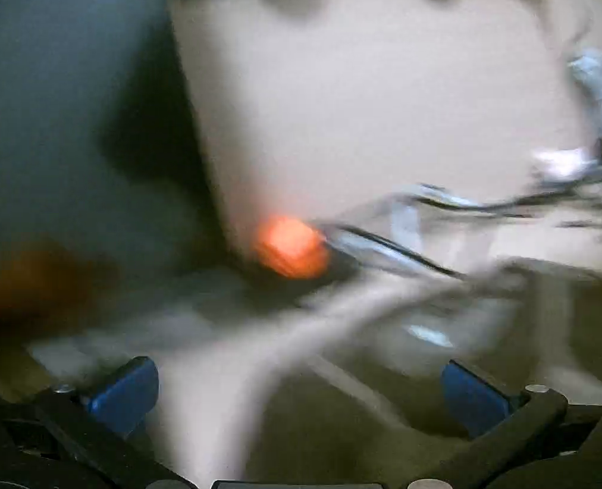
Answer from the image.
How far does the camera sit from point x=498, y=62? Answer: I'd estimate 41.0 centimetres.
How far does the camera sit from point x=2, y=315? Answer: I'd estimate 25.8 centimetres.
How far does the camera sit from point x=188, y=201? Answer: I'd estimate 26.7 centimetres.
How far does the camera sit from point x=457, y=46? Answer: I'd estimate 39.1 centimetres.
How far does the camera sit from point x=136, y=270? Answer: I'd estimate 27.5 centimetres.
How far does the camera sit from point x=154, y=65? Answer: I'd estimate 22.5 centimetres.
